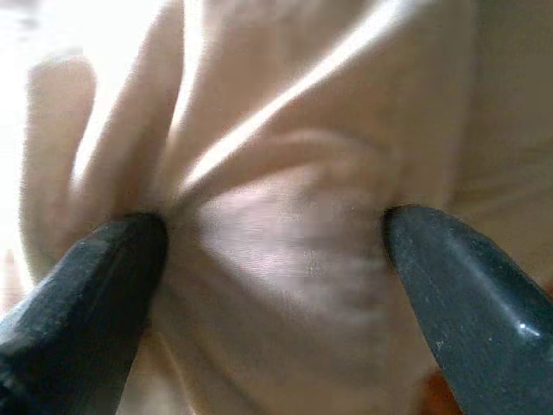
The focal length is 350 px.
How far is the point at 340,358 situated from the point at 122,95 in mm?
89

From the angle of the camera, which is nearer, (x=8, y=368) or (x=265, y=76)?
(x=8, y=368)

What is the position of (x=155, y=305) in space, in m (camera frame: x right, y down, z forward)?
(-0.033, 0.028, 0.092)

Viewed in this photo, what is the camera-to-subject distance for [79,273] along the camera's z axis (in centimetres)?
6.4

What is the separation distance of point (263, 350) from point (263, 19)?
0.085 meters

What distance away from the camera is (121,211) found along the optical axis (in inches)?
3.58

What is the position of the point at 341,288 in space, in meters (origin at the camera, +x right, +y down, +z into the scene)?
(0.018, 0.023, 0.094)

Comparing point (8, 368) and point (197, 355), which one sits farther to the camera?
point (197, 355)

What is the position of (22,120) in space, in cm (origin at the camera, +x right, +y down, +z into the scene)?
(-6.0, -1.9, 8.1)

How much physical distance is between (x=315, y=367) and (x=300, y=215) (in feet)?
0.138

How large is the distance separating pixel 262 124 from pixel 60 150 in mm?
49

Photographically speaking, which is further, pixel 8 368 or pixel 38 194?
pixel 38 194

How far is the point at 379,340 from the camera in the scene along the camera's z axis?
9.6 cm

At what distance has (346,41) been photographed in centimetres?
8.5

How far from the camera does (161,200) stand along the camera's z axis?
94 millimetres

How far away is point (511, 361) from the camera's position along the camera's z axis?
5.5 cm

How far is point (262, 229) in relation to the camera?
0.304 ft

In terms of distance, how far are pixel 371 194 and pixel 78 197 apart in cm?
7.6

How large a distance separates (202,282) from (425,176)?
2.79 inches

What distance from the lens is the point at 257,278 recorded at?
93 millimetres

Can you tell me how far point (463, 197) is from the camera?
0.362 feet
